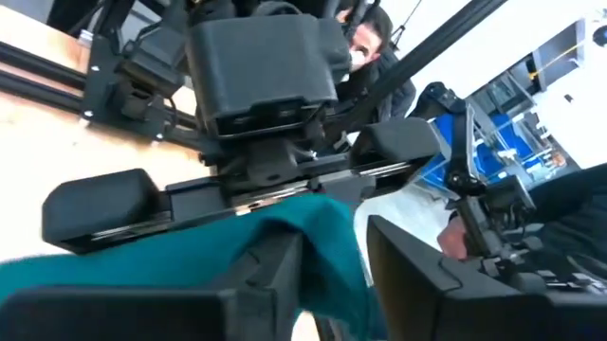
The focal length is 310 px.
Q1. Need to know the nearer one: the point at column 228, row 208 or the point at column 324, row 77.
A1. point at column 324, row 77

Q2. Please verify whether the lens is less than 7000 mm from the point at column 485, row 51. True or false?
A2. True.

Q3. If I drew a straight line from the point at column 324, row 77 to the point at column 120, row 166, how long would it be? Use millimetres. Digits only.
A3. 464

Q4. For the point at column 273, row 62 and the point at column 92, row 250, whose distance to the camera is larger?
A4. point at column 92, row 250

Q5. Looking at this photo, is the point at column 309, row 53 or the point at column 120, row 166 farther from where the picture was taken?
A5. point at column 120, row 166

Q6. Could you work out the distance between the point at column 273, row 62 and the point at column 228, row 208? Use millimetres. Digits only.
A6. 74

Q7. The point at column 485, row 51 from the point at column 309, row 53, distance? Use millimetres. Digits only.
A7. 3552

